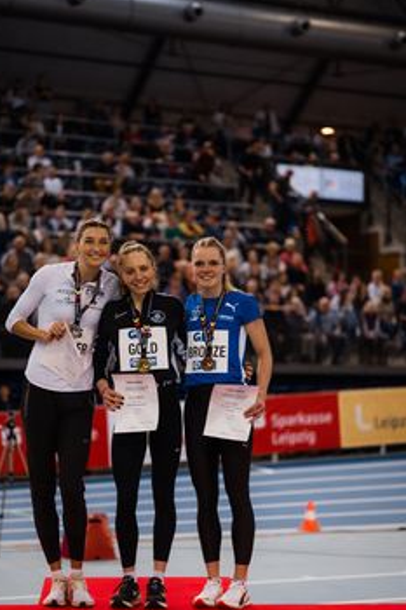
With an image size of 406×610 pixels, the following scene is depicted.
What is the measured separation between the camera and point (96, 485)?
55.9ft

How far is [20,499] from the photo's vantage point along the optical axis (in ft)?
49.8

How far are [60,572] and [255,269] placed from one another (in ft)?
50.7

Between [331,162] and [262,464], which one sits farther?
[331,162]

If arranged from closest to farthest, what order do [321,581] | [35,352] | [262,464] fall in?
[35,352] < [321,581] < [262,464]

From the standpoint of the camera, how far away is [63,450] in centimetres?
506

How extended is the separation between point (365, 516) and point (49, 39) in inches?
674

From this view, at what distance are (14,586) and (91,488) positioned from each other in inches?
325

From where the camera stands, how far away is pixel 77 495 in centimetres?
508

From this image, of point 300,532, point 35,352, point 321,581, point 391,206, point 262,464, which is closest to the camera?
point 35,352

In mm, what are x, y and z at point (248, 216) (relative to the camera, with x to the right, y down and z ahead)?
(1018, -1984, 24745)

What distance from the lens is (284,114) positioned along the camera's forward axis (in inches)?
1214

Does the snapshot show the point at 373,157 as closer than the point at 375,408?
No

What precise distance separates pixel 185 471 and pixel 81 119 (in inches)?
436

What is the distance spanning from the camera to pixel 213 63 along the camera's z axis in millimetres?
28679

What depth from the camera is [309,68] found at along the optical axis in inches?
1169

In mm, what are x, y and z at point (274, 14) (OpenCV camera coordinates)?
(1636, -6665, 25271)

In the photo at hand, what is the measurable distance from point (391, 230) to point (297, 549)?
18562 mm

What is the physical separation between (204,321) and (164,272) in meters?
13.7

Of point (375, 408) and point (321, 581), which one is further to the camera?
point (375, 408)

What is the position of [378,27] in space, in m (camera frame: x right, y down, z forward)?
(4.27, -6.76, 26.86)

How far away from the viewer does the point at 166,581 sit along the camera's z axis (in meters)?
5.75

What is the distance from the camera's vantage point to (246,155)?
26435 mm
